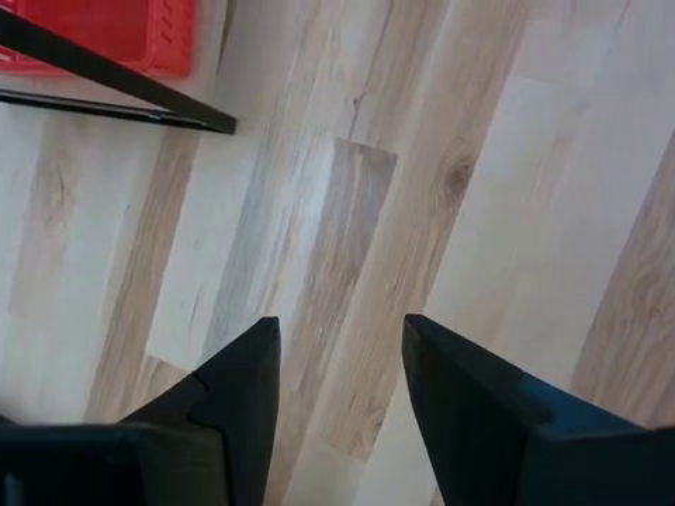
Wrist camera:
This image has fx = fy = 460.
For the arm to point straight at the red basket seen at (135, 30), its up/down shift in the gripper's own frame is 9.4 centimetres up.
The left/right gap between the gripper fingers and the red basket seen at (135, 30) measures 11.6 centimetres left.
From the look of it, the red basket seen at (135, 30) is 29.2 centimetres from the camera.
